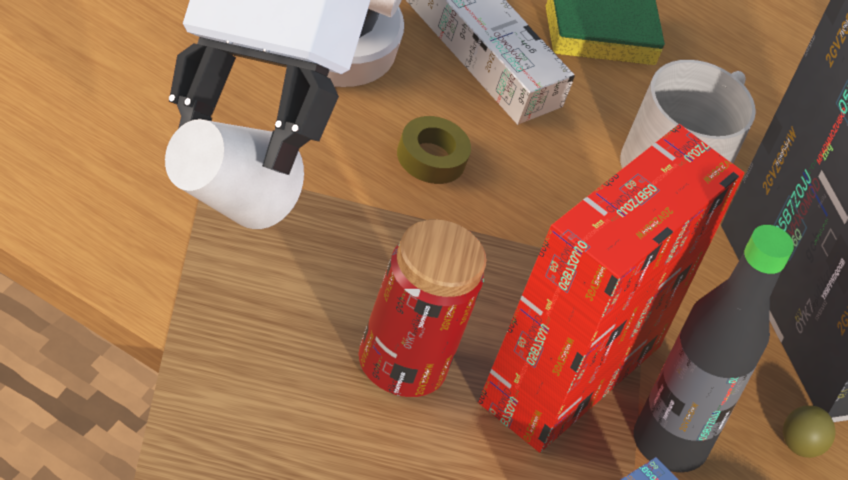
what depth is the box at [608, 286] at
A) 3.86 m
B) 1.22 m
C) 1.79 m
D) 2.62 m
C
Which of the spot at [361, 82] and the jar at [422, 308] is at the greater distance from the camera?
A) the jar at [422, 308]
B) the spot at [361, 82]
B
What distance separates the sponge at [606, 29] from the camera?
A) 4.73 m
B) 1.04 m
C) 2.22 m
C
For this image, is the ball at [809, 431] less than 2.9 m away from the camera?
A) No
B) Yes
B
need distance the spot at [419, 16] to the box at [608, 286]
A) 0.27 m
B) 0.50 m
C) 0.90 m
B
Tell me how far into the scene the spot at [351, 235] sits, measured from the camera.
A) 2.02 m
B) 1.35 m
A
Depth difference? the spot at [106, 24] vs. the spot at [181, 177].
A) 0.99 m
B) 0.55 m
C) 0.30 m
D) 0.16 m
C
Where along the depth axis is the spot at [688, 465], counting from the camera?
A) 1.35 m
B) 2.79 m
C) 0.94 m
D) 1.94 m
D
